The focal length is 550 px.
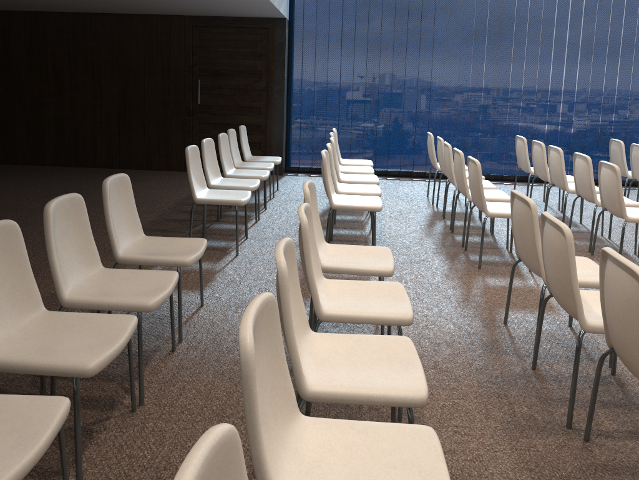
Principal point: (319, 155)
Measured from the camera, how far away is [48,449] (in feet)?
7.15

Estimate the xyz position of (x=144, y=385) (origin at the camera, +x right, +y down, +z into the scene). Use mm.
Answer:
(-850, 1115, 2657)

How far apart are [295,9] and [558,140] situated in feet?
15.2

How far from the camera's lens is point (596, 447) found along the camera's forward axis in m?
2.30

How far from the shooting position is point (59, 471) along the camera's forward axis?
81.1 inches

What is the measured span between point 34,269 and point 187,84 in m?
4.87

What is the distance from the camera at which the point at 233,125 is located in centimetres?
873

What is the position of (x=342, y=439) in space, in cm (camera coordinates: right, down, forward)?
(7, 82, 158)

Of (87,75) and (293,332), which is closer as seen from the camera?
(293,332)

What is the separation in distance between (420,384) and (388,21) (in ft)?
24.1

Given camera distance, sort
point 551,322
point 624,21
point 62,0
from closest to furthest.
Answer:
point 551,322
point 62,0
point 624,21

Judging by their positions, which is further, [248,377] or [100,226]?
[100,226]

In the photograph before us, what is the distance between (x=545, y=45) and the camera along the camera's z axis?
8.48m

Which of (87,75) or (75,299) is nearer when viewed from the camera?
(75,299)

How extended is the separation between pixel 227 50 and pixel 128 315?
6.68m

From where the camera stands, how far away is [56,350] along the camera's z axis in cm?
204

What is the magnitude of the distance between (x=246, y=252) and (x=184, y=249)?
4.89ft

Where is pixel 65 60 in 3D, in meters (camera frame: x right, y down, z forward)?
(-4.04, -1.51, 8.68)

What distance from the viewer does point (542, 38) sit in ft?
27.7

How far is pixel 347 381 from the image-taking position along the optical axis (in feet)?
6.16

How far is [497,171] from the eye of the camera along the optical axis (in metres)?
8.78

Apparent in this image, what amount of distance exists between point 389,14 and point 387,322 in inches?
270

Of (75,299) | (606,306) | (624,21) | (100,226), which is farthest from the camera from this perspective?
(624,21)
